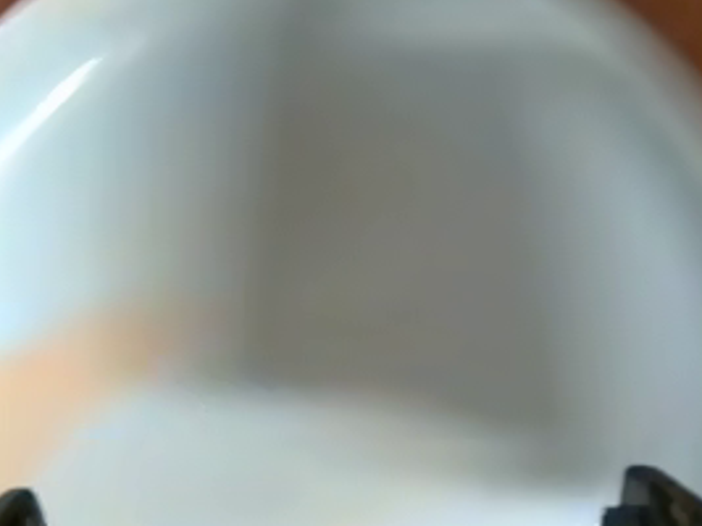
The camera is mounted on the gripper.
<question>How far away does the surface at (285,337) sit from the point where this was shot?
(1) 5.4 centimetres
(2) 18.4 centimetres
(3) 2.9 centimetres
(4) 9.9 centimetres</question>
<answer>(2) 18.4 centimetres</answer>
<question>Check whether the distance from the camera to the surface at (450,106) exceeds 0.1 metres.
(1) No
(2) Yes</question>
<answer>(2) Yes</answer>
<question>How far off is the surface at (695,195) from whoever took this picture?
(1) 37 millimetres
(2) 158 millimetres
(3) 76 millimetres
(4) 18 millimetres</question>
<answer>(2) 158 millimetres</answer>
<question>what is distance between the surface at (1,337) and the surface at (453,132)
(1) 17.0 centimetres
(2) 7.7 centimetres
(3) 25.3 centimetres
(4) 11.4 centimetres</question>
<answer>(4) 11.4 centimetres</answer>
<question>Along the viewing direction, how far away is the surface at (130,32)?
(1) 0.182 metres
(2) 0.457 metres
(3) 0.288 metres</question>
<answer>(1) 0.182 metres</answer>
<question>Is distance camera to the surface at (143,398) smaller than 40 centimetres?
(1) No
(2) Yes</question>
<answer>(2) Yes</answer>
